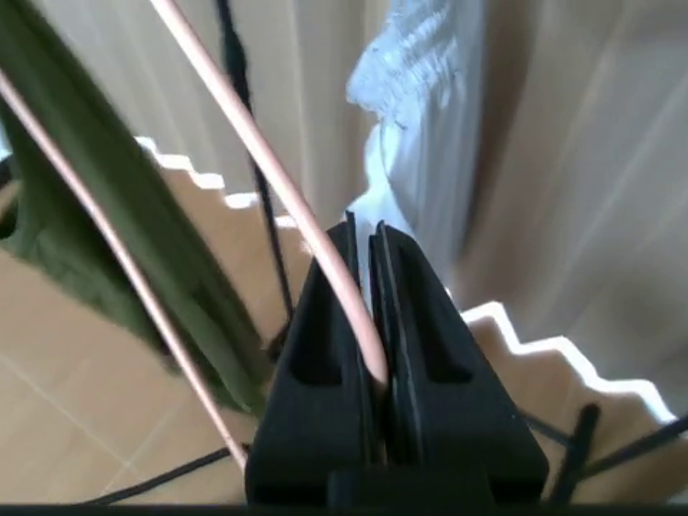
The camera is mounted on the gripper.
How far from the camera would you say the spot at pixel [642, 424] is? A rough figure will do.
approximately 1.1 meters
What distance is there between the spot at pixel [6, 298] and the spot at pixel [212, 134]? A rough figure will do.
approximately 0.8 meters
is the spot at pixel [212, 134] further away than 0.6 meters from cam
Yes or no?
yes
